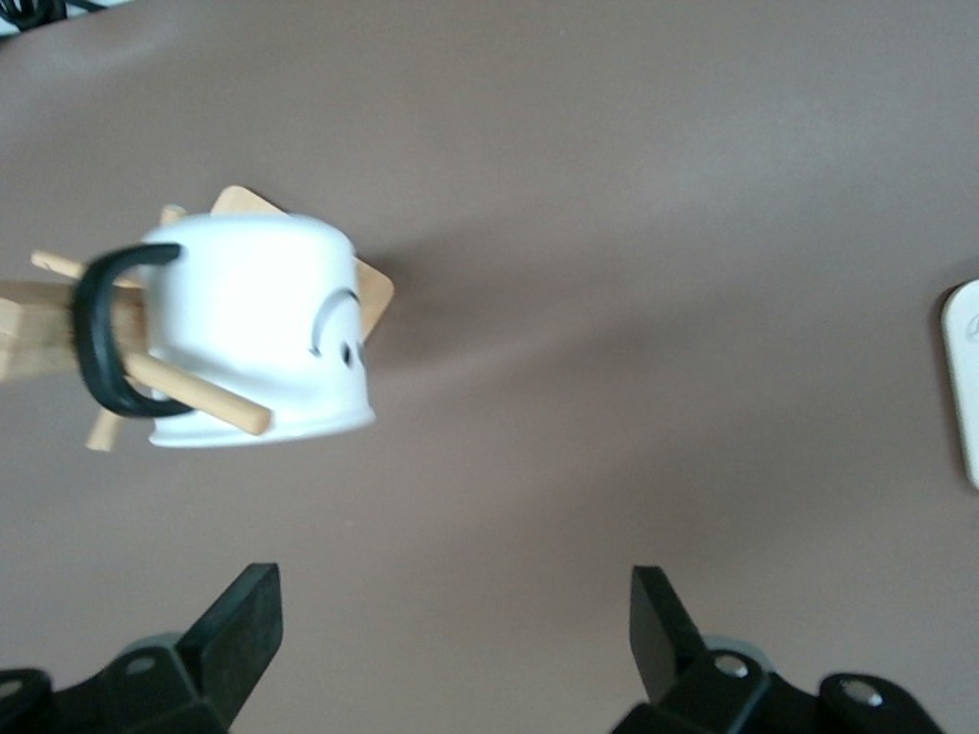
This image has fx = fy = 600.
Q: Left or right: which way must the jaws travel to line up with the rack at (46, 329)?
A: left
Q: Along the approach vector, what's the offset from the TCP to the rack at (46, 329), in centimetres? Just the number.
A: 3.6
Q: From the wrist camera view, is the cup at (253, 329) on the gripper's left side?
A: yes
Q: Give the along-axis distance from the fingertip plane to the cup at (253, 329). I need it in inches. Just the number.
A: 2.7
